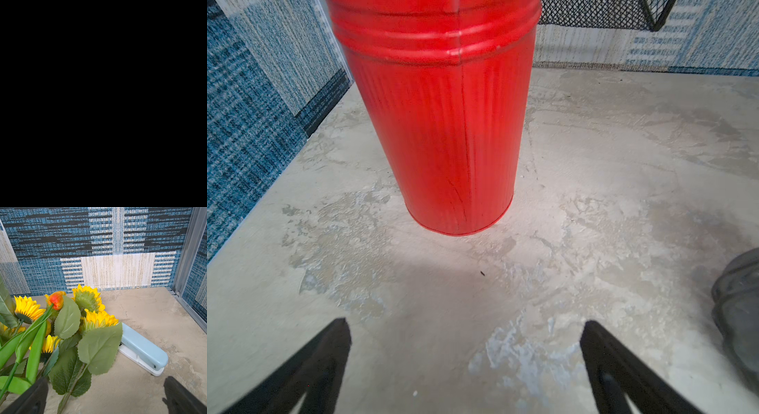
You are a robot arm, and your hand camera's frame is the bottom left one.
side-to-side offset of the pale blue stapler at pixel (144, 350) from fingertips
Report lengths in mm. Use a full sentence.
Measured sideways from the fingers, the position of the pale blue stapler at pixel (144, 350) is 63mm to the right.

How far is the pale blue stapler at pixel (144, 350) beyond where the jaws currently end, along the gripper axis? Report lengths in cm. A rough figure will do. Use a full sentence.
Along where the gripper points, the separation between its tips and the pale blue stapler at pixel (144, 350) is 10cm.

